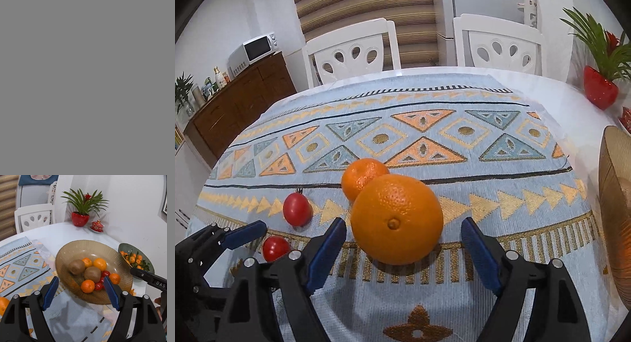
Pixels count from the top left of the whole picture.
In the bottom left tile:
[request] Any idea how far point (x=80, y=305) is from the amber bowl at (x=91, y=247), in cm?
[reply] approximately 24 centimetres
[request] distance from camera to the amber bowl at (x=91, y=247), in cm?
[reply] approximately 35 centimetres
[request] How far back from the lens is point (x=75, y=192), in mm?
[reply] approximately 512 millimetres
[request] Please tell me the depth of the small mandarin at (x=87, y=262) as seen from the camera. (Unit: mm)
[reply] approximately 292 millimetres
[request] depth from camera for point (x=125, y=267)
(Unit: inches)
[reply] approximately 11 inches
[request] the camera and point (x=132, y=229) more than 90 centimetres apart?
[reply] no
